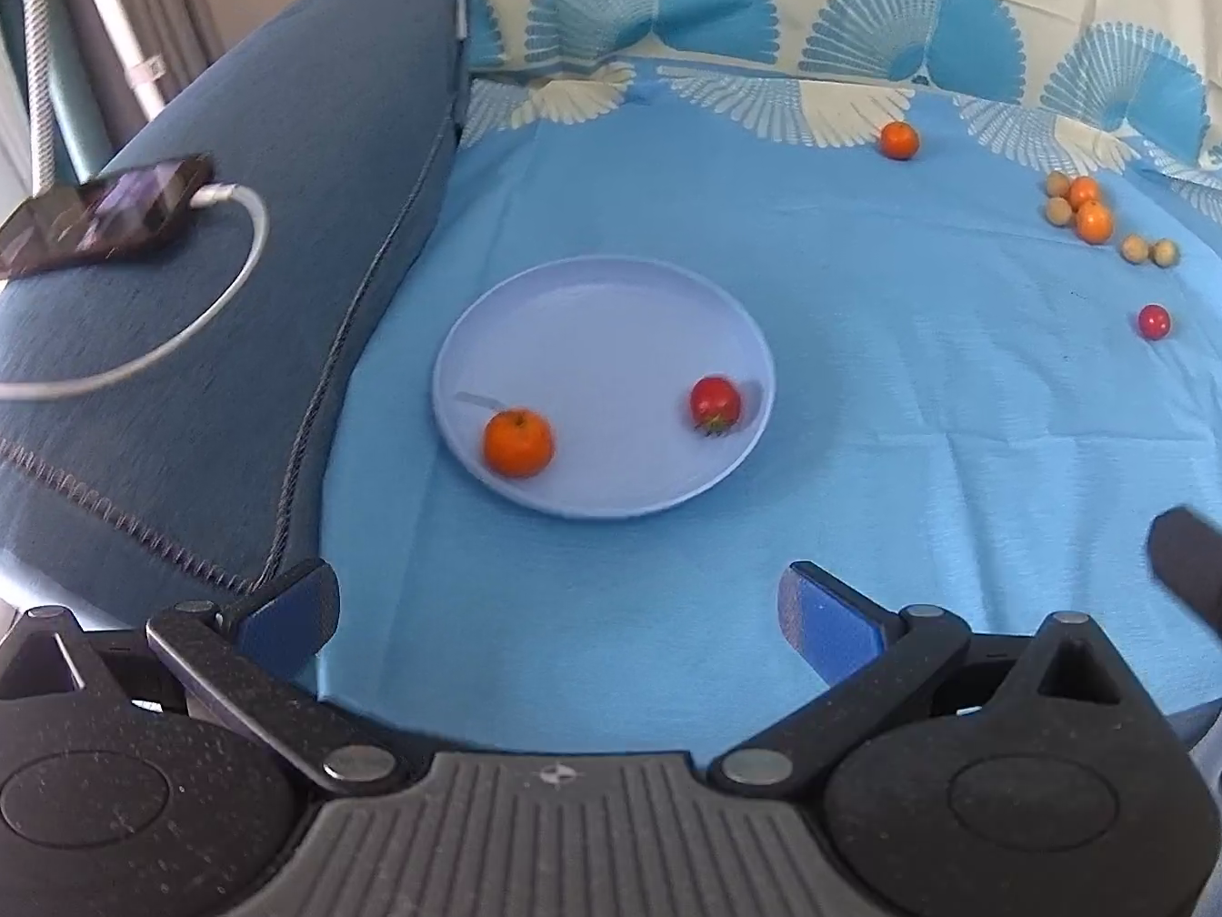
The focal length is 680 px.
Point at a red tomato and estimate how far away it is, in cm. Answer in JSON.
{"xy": [716, 405], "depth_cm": 37.3}
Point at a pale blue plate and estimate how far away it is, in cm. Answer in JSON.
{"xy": [599, 343], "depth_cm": 42.7}
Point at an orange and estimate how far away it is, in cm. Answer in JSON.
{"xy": [518, 446], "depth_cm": 35.8}
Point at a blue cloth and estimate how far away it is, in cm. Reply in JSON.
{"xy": [978, 438], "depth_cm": 36.7}
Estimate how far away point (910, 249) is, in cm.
47.8
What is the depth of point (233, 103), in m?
0.385
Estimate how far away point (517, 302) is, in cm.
44.4
